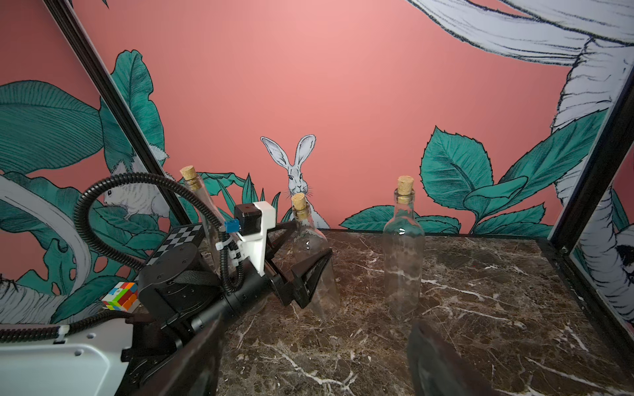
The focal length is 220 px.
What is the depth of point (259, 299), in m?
0.301
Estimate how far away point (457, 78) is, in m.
0.454
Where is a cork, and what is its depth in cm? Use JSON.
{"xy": [406, 180], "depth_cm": 32.6}
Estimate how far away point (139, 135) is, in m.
0.751
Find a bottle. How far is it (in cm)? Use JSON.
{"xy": [404, 234], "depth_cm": 35.5}
